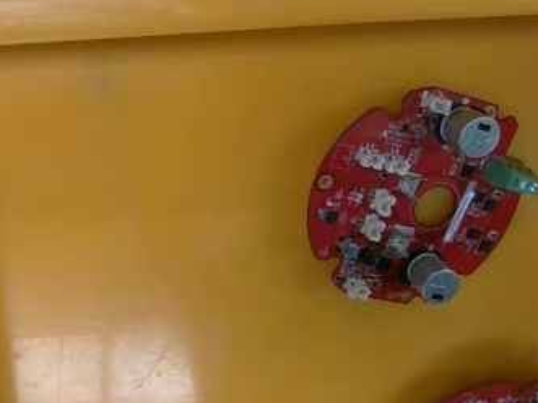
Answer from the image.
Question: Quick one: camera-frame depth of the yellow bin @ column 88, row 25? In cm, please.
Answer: 18.0 cm.

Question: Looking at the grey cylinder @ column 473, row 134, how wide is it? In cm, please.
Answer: 2.0 cm.

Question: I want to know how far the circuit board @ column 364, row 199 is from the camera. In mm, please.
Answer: 250 mm.

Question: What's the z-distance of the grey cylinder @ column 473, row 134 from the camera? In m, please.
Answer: 0.230 m.

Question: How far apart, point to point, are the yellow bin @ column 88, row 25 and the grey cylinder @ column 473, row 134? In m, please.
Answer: 0.143 m.

